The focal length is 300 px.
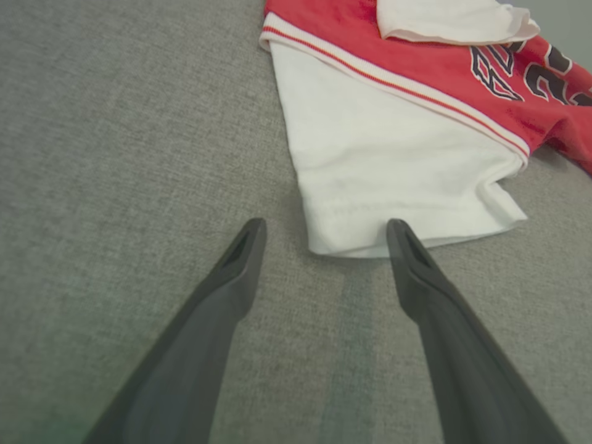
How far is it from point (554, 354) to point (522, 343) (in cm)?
2.0

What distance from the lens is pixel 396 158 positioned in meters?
0.136

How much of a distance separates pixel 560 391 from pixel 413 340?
7.9 cm

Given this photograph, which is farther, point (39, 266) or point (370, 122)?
point (370, 122)

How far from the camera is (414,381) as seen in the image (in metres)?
0.101

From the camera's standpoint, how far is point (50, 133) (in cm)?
9.4

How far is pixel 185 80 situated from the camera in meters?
0.118

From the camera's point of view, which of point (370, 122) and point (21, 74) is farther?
point (370, 122)

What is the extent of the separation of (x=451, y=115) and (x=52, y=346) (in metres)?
0.191

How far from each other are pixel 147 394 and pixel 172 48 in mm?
123

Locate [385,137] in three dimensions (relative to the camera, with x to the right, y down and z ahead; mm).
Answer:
(43, -41, 142)

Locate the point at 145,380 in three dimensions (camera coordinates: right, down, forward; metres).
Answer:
(-0.029, 0.030, 0.059)

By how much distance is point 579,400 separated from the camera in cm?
12.1

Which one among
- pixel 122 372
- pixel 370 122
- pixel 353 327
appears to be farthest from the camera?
pixel 370 122

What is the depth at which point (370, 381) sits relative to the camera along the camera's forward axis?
0.097 meters

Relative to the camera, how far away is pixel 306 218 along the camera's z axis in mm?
109

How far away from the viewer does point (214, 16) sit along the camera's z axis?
0.139m
